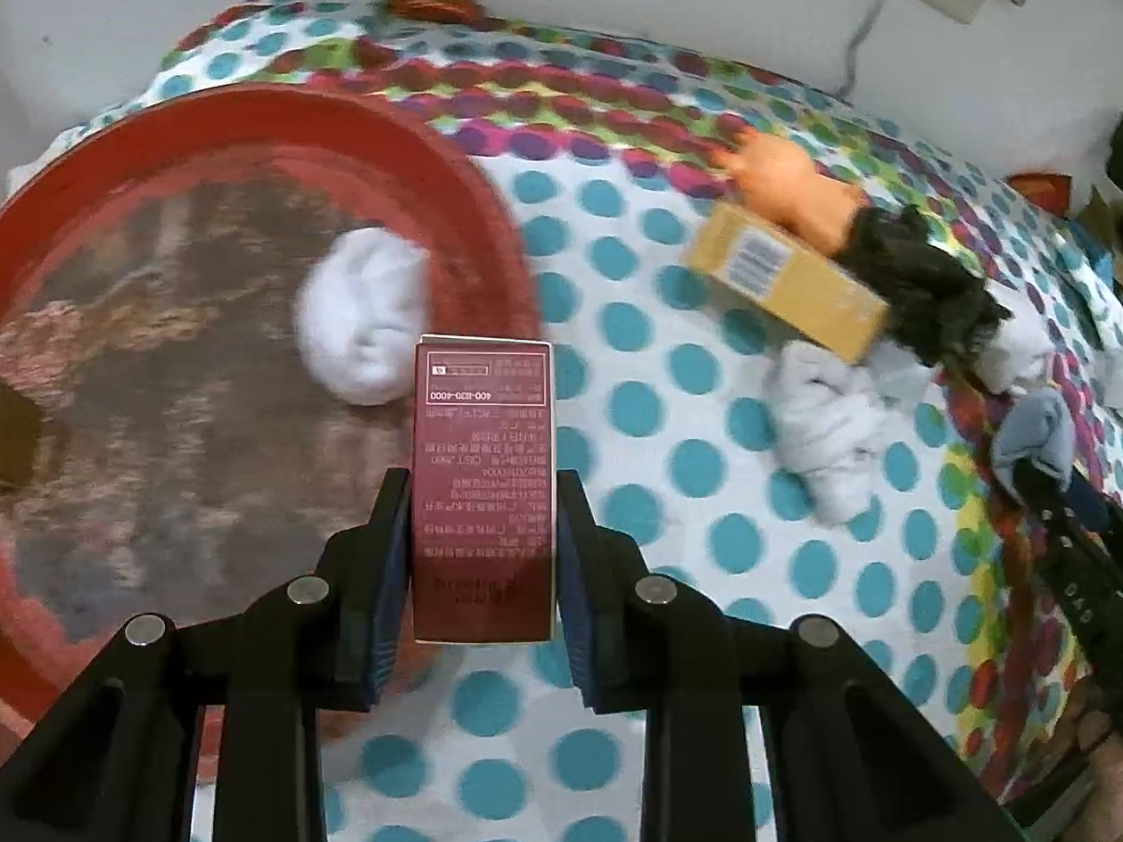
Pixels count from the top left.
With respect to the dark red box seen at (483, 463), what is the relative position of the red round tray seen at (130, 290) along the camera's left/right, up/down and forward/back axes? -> 17.9 cm to the left, 5.1 cm up, 13.2 cm forward
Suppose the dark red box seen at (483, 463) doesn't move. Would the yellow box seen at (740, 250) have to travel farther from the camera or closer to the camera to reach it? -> closer
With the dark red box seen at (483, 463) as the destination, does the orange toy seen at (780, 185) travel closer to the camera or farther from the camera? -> closer
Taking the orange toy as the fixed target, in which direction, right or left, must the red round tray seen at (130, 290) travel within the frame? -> right
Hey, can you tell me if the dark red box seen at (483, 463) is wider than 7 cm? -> no
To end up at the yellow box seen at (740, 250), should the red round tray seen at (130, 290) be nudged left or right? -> right
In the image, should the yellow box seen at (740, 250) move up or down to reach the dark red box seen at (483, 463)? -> down
